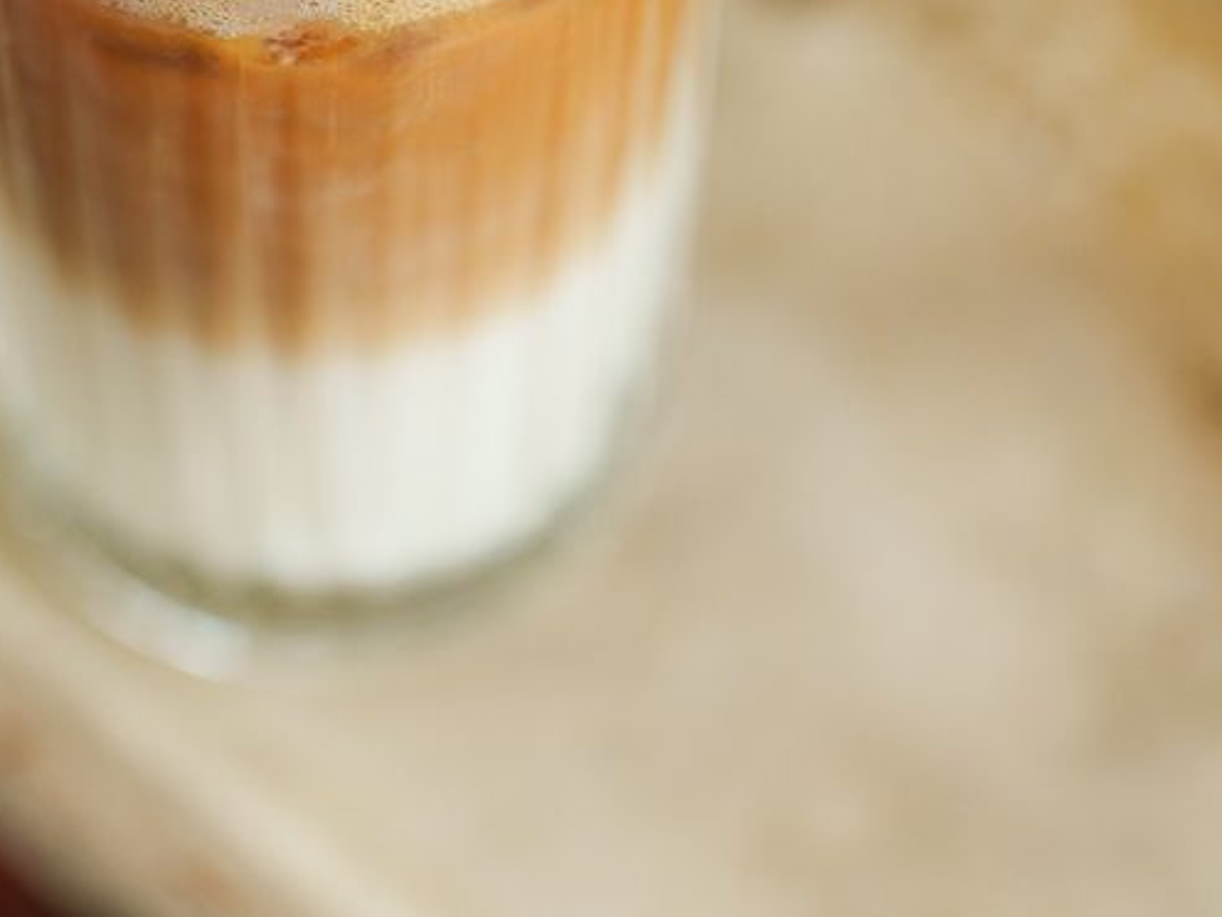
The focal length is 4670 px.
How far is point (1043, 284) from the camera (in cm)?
50.1
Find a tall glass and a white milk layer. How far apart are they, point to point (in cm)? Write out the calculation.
Tall glass: pixel (314, 158), depth: about 39.9 cm
White milk layer: pixel (326, 412), depth: about 43.9 cm
Gap in the image plane: about 2.6 cm
Depth gap = 43.9 - 39.9 = 4.0 cm
Total distance = sqrt(gap in the image plane^2 + depth gap^2) = sqrt(2.6^2 + 4.0^2) = 4.8 cm
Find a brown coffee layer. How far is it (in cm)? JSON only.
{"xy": [328, 136], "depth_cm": 39.6}
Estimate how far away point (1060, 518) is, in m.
0.486
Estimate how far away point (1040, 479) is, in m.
0.488
